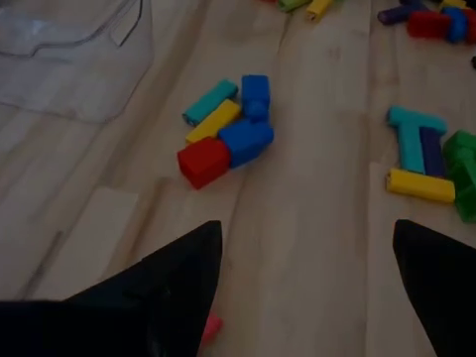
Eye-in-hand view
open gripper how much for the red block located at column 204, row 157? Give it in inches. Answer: about 2.0 inches
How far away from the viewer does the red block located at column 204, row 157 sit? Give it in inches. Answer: about 12.5 inches
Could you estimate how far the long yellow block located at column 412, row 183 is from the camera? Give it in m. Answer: about 0.358 metres
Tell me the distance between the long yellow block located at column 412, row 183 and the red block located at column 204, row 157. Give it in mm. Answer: about 227 millimetres
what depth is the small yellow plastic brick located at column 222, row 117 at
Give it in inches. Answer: about 14.4 inches
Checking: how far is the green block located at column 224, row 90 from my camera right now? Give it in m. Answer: about 0.390 metres
